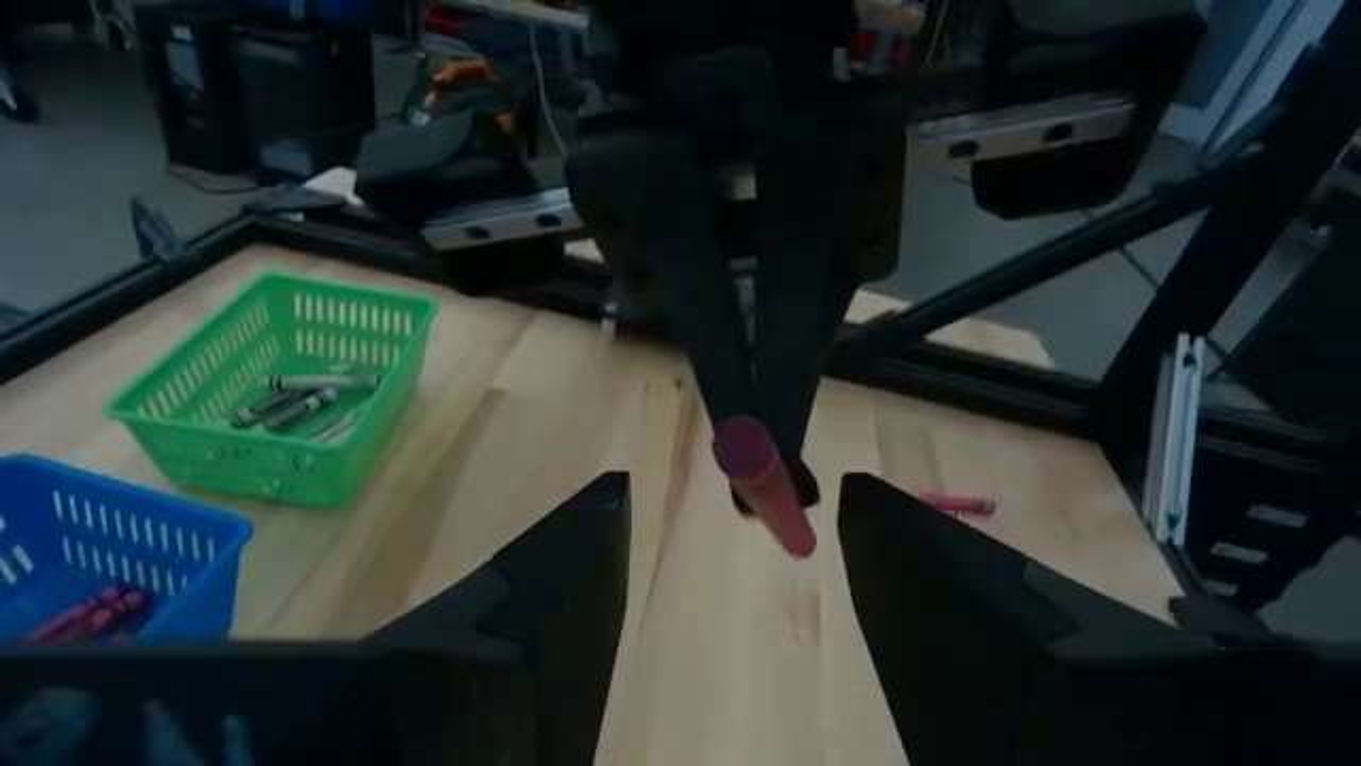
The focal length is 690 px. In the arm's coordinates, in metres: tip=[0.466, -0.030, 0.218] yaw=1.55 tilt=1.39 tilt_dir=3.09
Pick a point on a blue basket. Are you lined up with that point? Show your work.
Blue basket: pixel (96, 533)
Spot straight below the gripper: (749, 508)
Error right in the picture ≈ -0.233 m
Error up in the picture ≈ 0.133 m, after correcting for the viewing angle (in raw pixels, the point is below the landing spot)
Picture right, in the arm's axes = (cos(yaw), sin(yaw)) = (cos(1.55), sin(1.55)) = (0.021, 1.000)
Picture up, in the arm's axes = (-sin(yaw), cos(yaw)) = (-1.000, 0.021)
Move = error right · picture right + error up · picture up = -0.233 · (0.021, 1.000) + 0.133 · (-1.000, 0.021) = (-0.138, -0.230) m
Goal = tip + move = (0.466, -0.030) + (-0.138, -0.230) = (0.328, -0.260) m
Length of the move = √((-0.138)² + (-0.230)²) = 0.268 m
Lined up (within 0.02 m)? 0.268 ≥ 0.02, so no
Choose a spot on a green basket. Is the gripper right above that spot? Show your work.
Green basket: pixel (300, 326)
Spot straight below the gripper: (749, 508)
Error right in the picture ≈ -0.236 m
Error up in the picture ≈ 0.319 m
Picture right, in the arm's axes = (cos(yaw), sin(yaw)) = (cos(1.55), sin(1.55)) = (0.021, 1.000)
Picture up, in the arm's axes = (-sin(yaw), cos(yaw)) = (-1.000, 0.021)
Move = error right · picture right + error up · picture up = -0.236 · (0.021, 1.000) + 0.319 · (-1.000, 0.021) = (-0.324, -0.229) m
Goal = tip + move = (0.466, -0.030) + (-0.324, -0.229) = (0.142, -0.259) m
Length of the move = √((-0.324)² + (-0.229)²) = 0.397 m
Lined up (within 0.02 m)? 0.397 ≥ 0.02, so no
